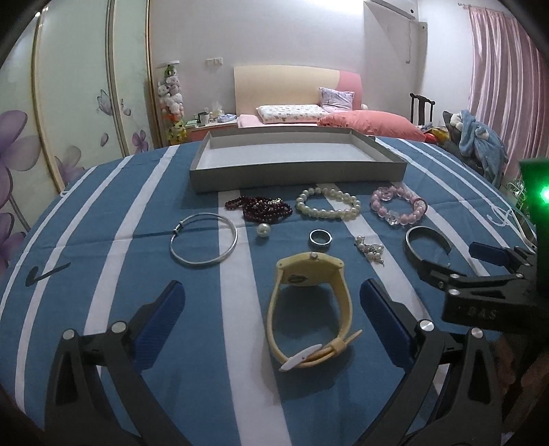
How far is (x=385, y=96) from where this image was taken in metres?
2.165

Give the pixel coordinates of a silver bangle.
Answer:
(203, 242)

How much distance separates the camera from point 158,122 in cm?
182.1

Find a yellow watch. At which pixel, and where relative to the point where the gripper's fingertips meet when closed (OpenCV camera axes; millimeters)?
(308,302), offset (26, 24, 18)

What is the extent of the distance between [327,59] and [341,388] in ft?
8.753

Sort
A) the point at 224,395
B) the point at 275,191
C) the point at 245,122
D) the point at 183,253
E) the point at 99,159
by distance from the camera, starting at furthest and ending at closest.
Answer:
the point at 245,122
the point at 99,159
the point at 275,191
the point at 183,253
the point at 224,395

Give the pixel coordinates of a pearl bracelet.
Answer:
(327,203)

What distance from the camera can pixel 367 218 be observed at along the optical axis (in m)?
0.226

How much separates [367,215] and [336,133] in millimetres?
289

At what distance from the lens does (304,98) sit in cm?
200.5

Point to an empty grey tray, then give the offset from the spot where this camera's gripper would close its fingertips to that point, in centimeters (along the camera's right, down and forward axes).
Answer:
(294,175), offset (2.7, -9.8, 13.8)

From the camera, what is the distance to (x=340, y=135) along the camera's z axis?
44.0 centimetres

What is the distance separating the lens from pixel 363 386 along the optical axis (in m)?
0.094

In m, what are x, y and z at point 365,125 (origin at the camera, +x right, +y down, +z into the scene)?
(0.578, -0.622, 1.145)

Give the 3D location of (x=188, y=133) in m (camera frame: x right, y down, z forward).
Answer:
(-0.824, -0.877, 1.790)

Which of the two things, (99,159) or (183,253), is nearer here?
(183,253)

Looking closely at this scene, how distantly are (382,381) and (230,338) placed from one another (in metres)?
0.107

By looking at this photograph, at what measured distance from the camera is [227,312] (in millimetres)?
141

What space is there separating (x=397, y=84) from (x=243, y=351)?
328.4cm

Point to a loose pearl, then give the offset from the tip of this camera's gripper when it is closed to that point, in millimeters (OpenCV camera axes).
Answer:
(263, 230), offset (-10, -29, 69)

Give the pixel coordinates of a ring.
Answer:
(320, 237)

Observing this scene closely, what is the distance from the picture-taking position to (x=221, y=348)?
0.389 ft

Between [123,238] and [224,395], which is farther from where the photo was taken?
[123,238]
